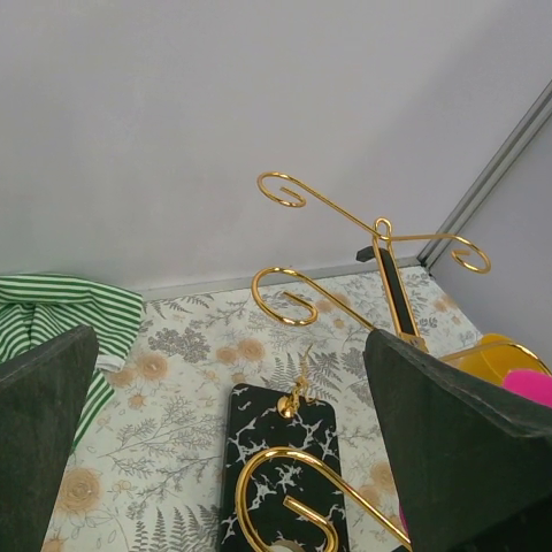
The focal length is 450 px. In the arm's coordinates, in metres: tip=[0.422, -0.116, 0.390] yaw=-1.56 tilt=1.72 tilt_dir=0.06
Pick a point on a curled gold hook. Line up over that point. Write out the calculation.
Curled gold hook: pixel (273, 453)
Spot straight below the gripper: below the picture
Error right in the picture ≈ 0.153 m
Error up in the picture ≈ 0.155 m
Picture right, in the arm's axes = (cos(yaw), sin(yaw)) = (cos(-1.56), sin(-1.56)) = (0.011, -1.000)
Picture up, in the arm's axes = (-sin(yaw), cos(yaw)) = (1.000, 0.011)
Move = error right · picture right + error up · picture up = 0.153 · (0.011, -1.000) + 0.155 · (1.000, 0.011) = (0.157, -0.151) m
New position = tip + move = (0.422, -0.116) + (0.157, -0.151) = (0.579, -0.267) m
Length of the move = √(0.157² + (-0.151)²) = 0.218 m
Lined up before the move (within 0.02 m)? 0.218 ≥ 0.02, so no
